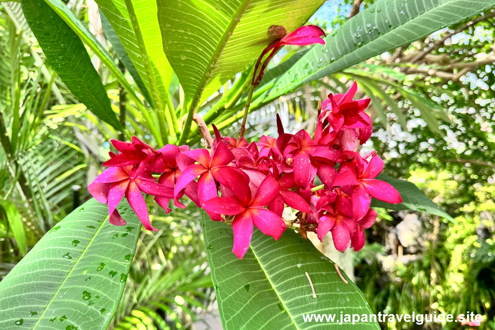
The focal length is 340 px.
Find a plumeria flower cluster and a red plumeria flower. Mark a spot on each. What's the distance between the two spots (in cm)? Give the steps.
Plumeria flower cluster: at (262, 178), depth ≈ 31.1 cm
Red plumeria flower: at (250, 213), depth ≈ 30.6 cm
Offset across the image ≈ 3.3 cm
Depth offset = 31.1 - 30.6 = 0.5 cm
Distance = √(offset across the image² + depth offset²) = √(3.3² + 0.5²) = 3.3 cm
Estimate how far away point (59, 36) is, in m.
0.431
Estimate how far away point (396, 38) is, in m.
0.454
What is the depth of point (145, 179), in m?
0.325
